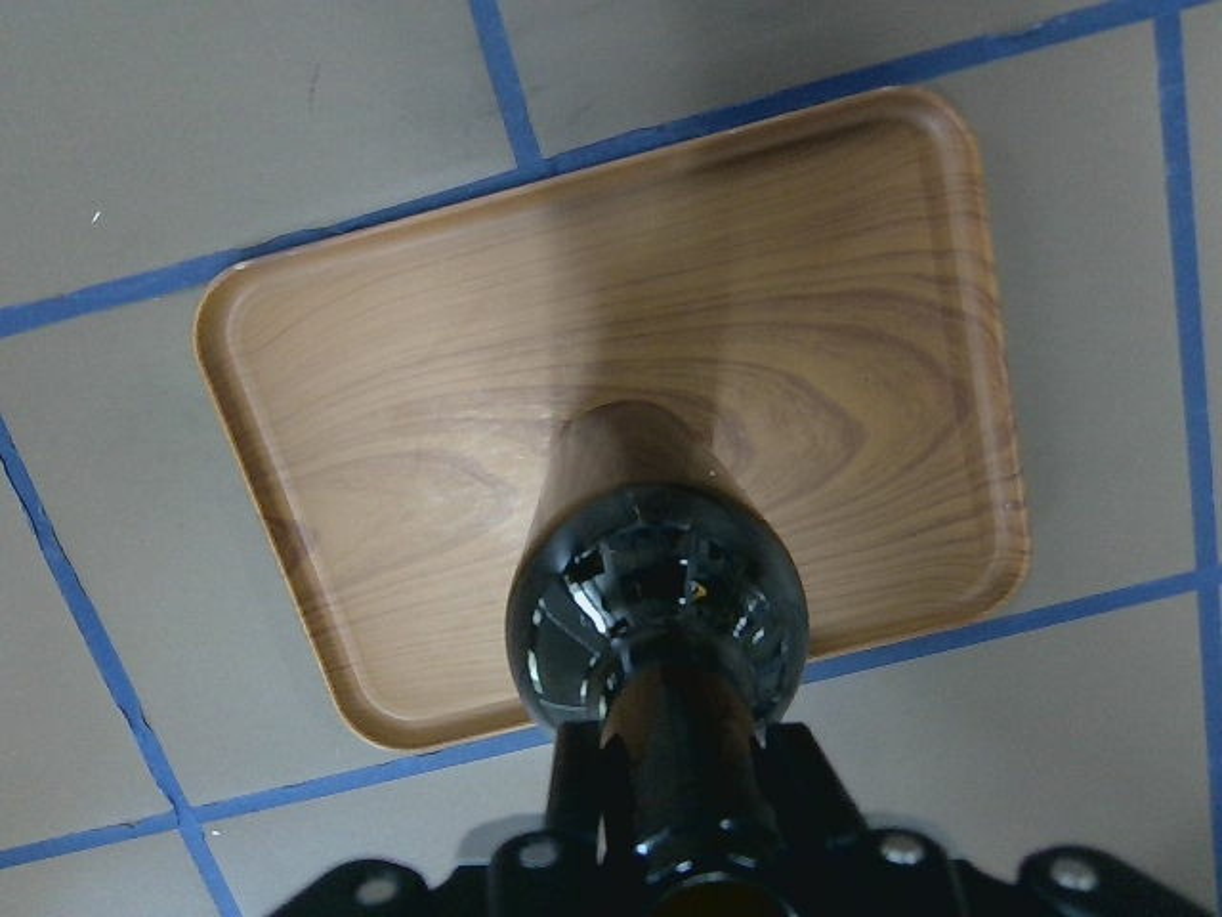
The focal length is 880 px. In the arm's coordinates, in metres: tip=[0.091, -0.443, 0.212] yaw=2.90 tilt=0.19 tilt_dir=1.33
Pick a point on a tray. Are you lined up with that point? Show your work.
Tray: pixel (778, 281)
Where the gripper would land: (645, 451)
Offset right in the image ≈ 0.052 m
Offset up in the image ≈ 0.068 m
Image right, in the arm's axes = (cos(yaw), sin(yaw)) = (cos(2.90), sin(2.90)) = (-0.971, 0.239)
Image up, in the arm's axes = (-sin(yaw), cos(yaw)) = (-0.239, -0.971)
Move = offset right · image right + offset up · image up = 0.052 · (-0.971, 0.239) + 0.068 · (-0.239, -0.971) = (-0.067, -0.054) m
New position = tip + move = (0.091, -0.443) + (-0.067, -0.054) = (0.024, -0.497) m
Distance to move = √((-0.067)² + (-0.054)²) = 0.086 m
Lined up (within 0.02 m)? 0.086 ≥ 0.02, so no
